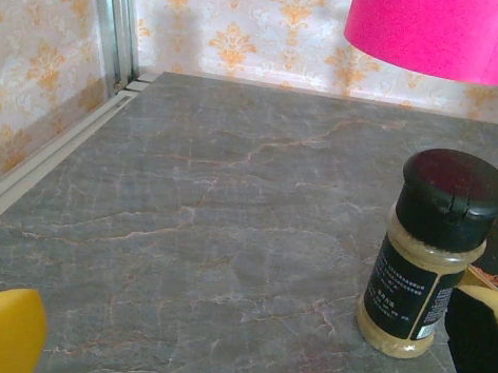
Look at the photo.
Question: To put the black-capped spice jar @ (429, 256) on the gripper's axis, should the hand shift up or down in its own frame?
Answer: You'd move down.

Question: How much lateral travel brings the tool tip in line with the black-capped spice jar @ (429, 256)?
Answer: 8 centimeters to the right or so.

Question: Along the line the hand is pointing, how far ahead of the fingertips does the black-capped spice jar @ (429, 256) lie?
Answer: Still 7 centimeters.

